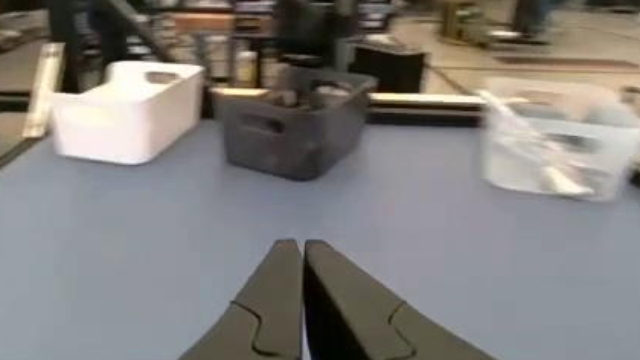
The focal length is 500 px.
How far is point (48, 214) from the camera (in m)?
0.48
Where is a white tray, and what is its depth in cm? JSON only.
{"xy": [124, 112], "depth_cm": 55.4}
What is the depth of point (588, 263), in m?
0.41
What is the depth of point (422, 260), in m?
0.41
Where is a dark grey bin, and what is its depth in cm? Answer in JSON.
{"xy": [294, 131], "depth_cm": 51.7}
